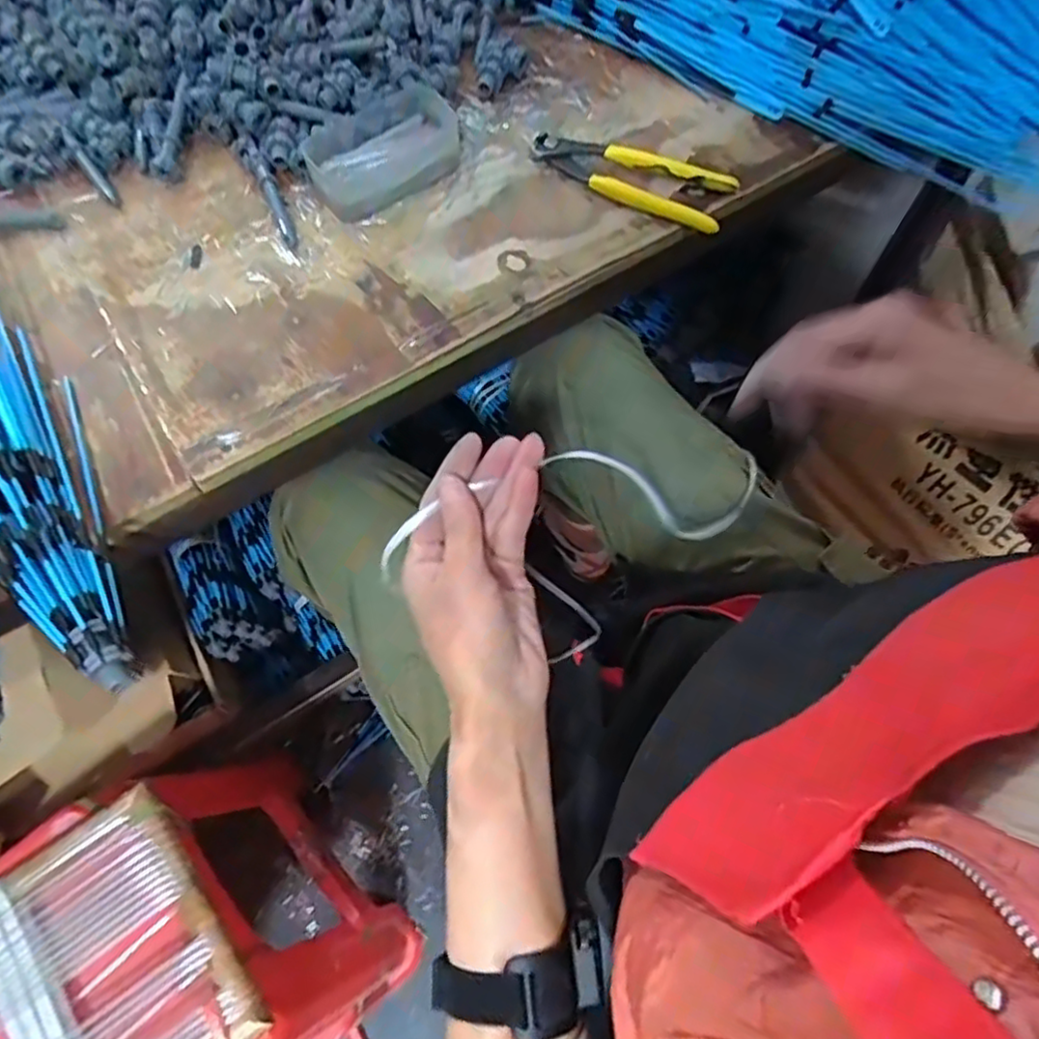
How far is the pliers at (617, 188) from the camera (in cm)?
54.2
